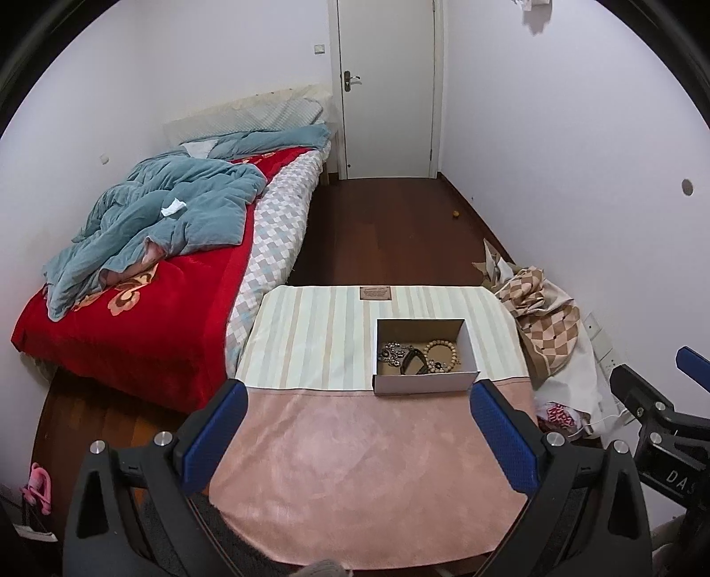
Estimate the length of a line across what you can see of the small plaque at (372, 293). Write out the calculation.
Real size ~ 7.5 cm
Endpoints: (360, 293), (391, 293)
Apparent size = 391 - 360 = 31 px
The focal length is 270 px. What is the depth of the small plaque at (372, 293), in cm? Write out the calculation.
Distance = focal length * real size / apparent size = 270 * 7.5 / 31 = 65.3 cm
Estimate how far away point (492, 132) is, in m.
1.258
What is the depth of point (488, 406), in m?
0.093
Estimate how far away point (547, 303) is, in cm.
84.3
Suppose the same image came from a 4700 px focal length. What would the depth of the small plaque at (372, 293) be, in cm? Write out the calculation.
Distance = focal length * real size / apparent size = 4700 * 7.5 / 31 = 1137.1 cm
